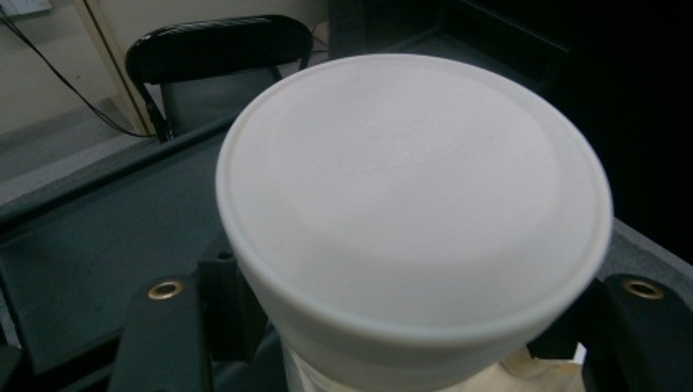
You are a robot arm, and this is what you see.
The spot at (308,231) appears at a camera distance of 0.067 m.
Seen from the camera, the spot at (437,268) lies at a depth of 0.063 m.
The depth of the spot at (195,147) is 0.227 m.
